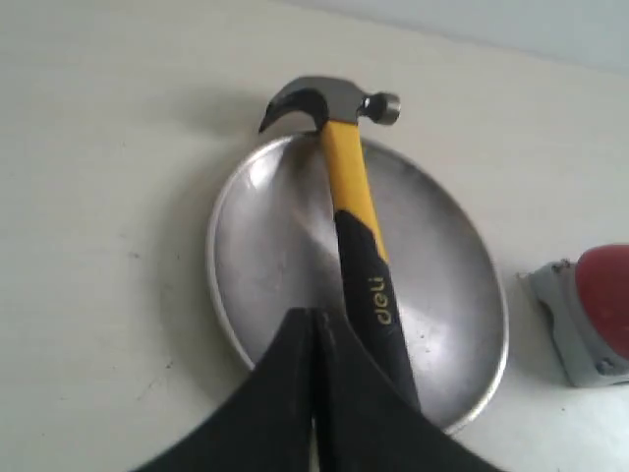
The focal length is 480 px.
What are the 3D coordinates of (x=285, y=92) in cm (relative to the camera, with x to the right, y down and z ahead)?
(-1.8, -8.0, 31.9)

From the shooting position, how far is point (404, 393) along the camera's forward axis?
0.751 feet

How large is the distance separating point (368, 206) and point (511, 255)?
0.153m

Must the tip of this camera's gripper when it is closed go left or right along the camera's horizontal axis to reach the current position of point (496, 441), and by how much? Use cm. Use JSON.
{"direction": "right", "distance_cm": 10.6}

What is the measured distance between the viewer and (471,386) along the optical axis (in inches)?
11.19

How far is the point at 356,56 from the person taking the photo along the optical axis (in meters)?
0.423

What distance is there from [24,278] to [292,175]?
0.159m

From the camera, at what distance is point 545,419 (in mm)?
308

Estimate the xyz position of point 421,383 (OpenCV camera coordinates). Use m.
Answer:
(0.063, 0.099, 0.283)

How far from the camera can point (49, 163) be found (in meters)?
0.265

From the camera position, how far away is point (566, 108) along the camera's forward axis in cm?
51.9

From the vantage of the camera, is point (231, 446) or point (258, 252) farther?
point (258, 252)

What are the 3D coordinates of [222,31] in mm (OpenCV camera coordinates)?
(-69, -139, 370)

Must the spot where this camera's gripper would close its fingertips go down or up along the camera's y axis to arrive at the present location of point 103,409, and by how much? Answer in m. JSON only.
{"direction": "down", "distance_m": 0.055}

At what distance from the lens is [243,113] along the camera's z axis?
13.32 inches

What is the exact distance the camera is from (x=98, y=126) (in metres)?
0.288

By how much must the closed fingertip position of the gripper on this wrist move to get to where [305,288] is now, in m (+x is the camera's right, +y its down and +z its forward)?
(-0.006, 0.012, 0.167)

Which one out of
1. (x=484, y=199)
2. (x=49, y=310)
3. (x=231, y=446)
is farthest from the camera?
(x=484, y=199)

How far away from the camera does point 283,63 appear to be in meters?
0.380

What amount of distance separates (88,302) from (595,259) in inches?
12.31

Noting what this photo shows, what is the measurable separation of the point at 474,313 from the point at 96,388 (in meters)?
0.225

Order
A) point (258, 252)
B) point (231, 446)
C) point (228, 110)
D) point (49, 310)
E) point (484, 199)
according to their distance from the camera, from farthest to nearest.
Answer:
point (484, 199) → point (228, 110) → point (258, 252) → point (49, 310) → point (231, 446)

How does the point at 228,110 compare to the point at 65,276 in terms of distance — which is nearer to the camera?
the point at 65,276

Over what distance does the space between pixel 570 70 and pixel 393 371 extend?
0.491 metres

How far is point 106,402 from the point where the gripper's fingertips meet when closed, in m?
0.148

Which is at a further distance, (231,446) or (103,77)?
(103,77)
